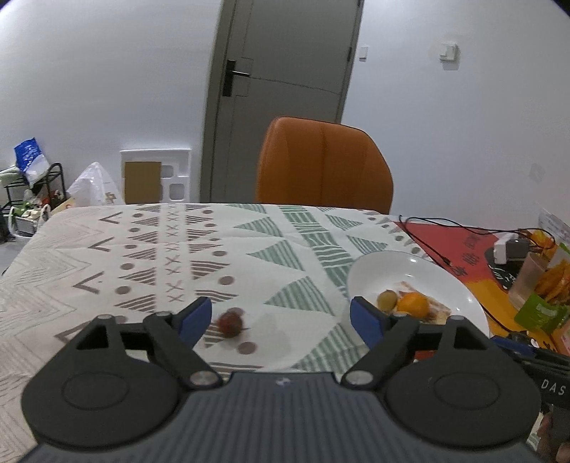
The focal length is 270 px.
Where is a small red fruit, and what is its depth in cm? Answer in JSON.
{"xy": [230, 323], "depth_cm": 24.0}
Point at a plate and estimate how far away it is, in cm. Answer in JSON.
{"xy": [463, 296], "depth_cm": 30.8}
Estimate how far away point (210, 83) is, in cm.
132.5
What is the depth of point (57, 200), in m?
1.263
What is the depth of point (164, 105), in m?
1.321
